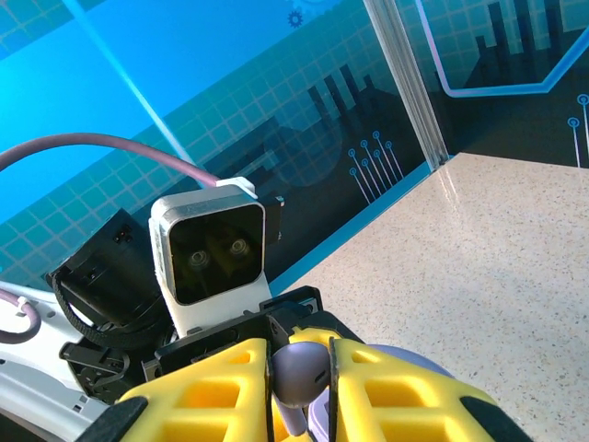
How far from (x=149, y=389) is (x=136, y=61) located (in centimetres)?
68.5

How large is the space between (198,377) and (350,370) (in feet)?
0.10

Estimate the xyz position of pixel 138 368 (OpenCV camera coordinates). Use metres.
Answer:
(-0.113, 0.103, 0.256)

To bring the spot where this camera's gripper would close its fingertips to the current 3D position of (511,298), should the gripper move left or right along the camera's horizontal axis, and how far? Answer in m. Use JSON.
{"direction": "right", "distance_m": 0.289}

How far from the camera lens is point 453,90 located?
0.75m

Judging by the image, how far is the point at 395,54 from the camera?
30.69 inches

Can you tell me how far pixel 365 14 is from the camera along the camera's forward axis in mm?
752

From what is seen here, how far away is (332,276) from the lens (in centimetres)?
71.5

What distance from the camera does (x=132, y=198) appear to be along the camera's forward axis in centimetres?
67.2

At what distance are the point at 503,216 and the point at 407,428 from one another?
2.127 ft

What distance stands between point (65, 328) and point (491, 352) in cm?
45.6

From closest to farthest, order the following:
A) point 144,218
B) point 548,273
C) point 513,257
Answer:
point 548,273
point 513,257
point 144,218

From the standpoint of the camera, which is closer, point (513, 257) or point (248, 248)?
point (248, 248)

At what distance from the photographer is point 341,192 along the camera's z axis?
84.4 centimetres

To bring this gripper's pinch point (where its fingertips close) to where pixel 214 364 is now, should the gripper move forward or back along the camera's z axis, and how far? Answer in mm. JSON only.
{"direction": "back", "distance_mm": 18}

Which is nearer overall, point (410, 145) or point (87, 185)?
point (87, 185)

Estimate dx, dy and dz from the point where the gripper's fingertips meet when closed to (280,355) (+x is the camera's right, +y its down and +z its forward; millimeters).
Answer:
(-5, -3, -7)

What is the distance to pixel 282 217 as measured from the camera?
2.636 feet

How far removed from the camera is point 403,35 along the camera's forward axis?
76.1cm

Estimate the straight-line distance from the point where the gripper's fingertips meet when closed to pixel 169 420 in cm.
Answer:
4.3

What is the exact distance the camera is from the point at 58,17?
0.57m

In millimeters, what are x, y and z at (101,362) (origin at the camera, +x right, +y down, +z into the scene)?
(-138, 98, 253)

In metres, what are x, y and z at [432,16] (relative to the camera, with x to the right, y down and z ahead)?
(0.260, -0.398, 0.681)

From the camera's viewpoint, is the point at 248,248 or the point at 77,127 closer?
the point at 248,248

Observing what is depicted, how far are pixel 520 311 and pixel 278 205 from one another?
432mm

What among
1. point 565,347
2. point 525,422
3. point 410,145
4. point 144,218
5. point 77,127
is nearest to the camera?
point 525,422

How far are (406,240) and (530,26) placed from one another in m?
0.39
